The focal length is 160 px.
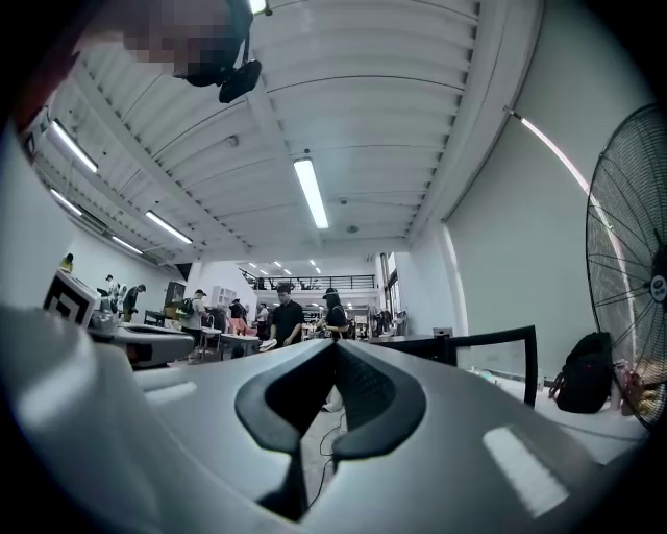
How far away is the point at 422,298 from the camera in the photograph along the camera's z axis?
8.597 feet

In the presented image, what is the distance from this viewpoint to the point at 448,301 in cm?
180.2

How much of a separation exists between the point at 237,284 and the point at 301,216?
11.804 ft

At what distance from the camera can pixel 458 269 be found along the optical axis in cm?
183.8

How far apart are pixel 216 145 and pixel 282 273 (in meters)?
4.16

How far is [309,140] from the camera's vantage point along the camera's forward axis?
140.2 centimetres

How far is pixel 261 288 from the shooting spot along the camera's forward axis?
190.87 inches

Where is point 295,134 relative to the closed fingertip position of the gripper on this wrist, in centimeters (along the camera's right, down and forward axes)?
(-42.1, -139.0, 122.2)

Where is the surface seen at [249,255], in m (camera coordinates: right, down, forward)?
(-2.162, -0.205, 3.600)

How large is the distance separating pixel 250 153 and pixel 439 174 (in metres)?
2.31

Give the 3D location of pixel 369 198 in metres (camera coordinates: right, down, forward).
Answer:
(0.489, -0.971, 2.237)

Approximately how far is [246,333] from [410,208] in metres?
4.59

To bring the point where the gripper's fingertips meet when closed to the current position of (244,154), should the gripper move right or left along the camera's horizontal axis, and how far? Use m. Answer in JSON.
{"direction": "left", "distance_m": 1.083}

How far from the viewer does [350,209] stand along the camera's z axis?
2.46 meters

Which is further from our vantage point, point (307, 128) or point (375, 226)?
point (375, 226)

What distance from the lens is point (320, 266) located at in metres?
5.06

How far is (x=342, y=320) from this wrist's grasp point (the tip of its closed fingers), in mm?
1877

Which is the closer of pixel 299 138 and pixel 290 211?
pixel 299 138

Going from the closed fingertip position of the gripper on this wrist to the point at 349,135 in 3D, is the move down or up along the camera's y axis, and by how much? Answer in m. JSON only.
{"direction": "up", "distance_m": 1.375}

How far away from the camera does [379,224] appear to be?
2.85 meters

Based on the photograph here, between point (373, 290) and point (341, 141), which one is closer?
point (341, 141)

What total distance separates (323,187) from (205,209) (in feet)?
7.22

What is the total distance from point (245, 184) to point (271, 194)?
40.5 cm

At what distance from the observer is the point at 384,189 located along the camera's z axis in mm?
2052

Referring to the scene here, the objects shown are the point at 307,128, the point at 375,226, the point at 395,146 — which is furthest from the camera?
the point at 375,226

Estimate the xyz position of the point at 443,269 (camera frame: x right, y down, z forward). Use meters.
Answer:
(1.481, 0.088, 1.941)

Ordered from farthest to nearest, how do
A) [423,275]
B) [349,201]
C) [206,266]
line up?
[206,266]
[423,275]
[349,201]
